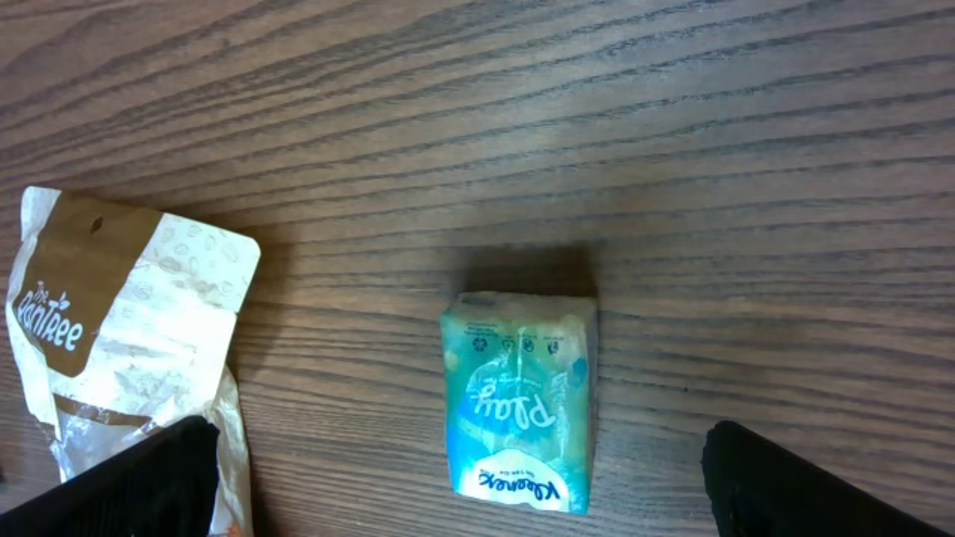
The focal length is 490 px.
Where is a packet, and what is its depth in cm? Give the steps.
Position in the image: (518, 337)
Edge pixels: (446, 400), (592, 403)
Span in the image = sqrt((592 - 446)**2 + (403 - 400)**2) = 146 px
Real span ~ 4.6 cm
Depth = focal length * real span / span in the image = 490 * 4.6 / 146 = 15.4 cm
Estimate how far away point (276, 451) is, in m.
0.232
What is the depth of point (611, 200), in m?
0.167
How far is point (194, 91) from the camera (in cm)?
20.0
